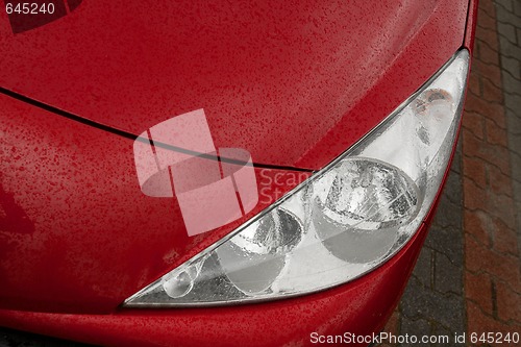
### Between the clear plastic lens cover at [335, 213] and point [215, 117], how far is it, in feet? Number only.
0.8

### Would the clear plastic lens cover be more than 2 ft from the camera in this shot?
yes

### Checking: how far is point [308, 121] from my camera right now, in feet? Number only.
4.4

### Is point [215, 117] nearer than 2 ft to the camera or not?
no

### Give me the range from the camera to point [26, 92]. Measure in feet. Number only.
4.1

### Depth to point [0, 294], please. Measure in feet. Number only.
4.2

